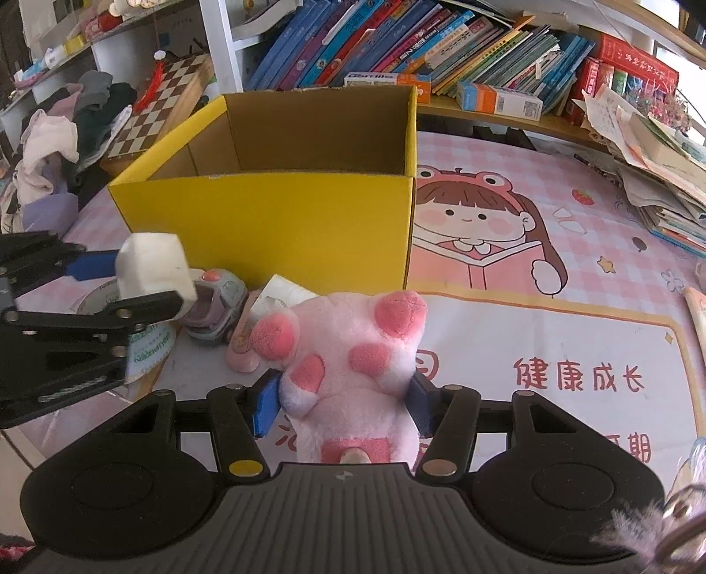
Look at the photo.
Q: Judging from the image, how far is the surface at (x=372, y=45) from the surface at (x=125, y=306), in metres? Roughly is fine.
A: Roughly 0.56 m in a straight line.
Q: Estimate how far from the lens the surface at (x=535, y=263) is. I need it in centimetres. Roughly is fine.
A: Somewhere near 28 cm.
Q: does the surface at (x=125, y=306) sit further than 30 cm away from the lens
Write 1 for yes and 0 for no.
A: 0
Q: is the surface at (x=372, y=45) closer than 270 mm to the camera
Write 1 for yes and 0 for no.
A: 0
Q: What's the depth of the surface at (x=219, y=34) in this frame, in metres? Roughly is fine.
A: About 0.40 m.
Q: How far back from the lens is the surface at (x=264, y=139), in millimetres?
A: Approximately 380 mm.
